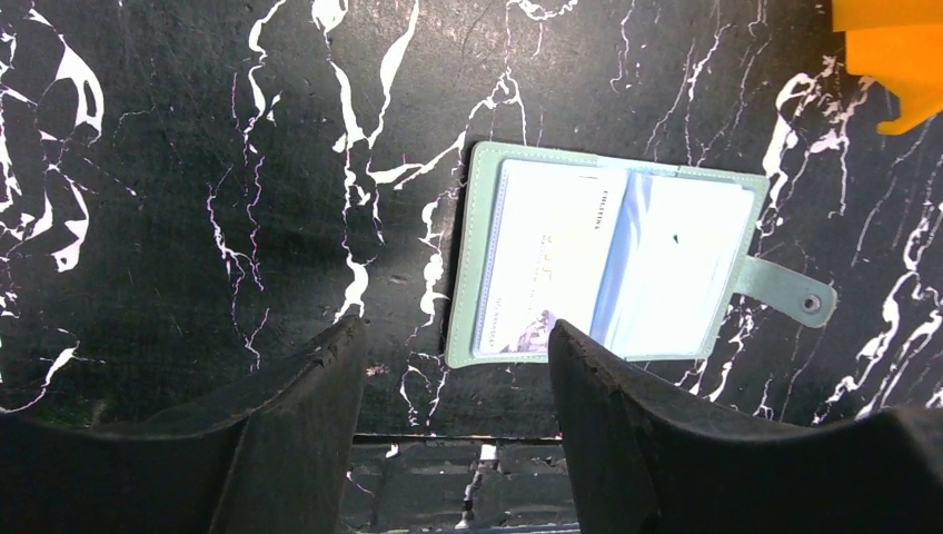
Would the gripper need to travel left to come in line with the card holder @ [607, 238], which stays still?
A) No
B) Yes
A
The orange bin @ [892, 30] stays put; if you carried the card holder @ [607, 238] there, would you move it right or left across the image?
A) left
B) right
B
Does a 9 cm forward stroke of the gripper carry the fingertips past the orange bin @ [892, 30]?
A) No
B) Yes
A
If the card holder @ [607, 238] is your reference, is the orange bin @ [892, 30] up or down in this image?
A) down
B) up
B
